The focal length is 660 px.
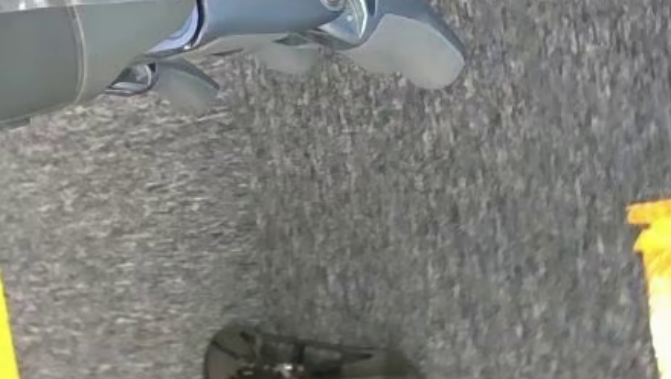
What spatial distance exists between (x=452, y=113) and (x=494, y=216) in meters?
0.081

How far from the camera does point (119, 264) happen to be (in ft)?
1.839

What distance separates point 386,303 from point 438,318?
0.040 meters

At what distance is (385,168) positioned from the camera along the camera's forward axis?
1.631 ft

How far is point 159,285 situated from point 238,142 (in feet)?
0.465

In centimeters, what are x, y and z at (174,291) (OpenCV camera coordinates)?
(-13.7, 8.7, 54.7)

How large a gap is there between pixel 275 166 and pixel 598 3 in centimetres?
25.5

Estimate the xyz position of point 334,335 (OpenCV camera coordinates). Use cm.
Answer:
(-0.1, 11.5, 51.1)

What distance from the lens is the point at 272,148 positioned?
1.707ft

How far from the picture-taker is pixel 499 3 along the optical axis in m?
0.473

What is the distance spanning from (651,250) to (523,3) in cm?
18.9

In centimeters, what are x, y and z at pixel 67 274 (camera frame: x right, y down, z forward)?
(-24.2, 7.7, 57.5)

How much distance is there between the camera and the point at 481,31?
0.476 m

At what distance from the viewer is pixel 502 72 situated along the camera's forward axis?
474mm

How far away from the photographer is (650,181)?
17.73 inches

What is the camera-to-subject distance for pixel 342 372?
19.63 inches

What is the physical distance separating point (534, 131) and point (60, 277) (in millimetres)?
420

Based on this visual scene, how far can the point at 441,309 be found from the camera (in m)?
0.489
